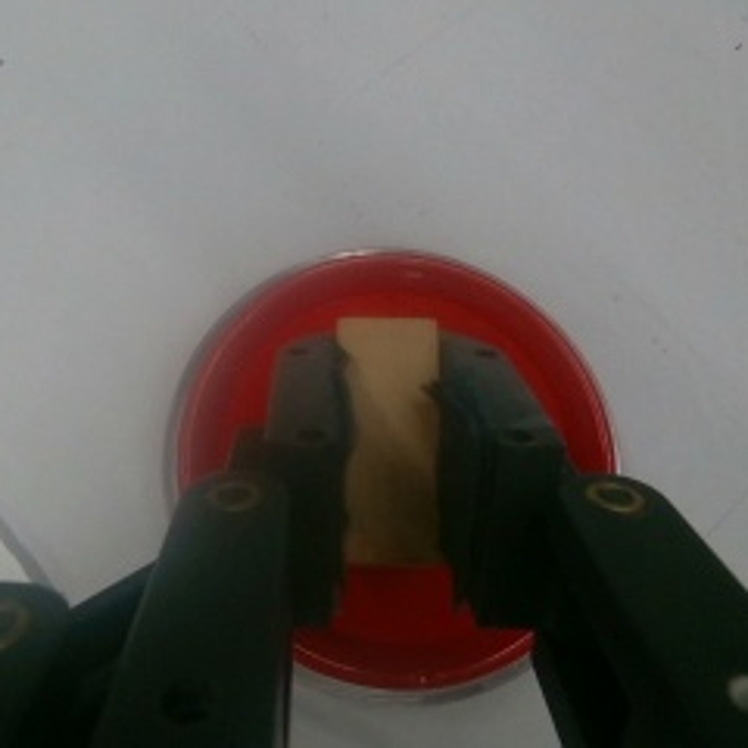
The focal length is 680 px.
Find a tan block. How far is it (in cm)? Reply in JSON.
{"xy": [388, 437], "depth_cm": 9.6}
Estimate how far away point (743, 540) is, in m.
0.131
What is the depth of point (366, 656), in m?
0.106
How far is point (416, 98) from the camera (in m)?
0.159
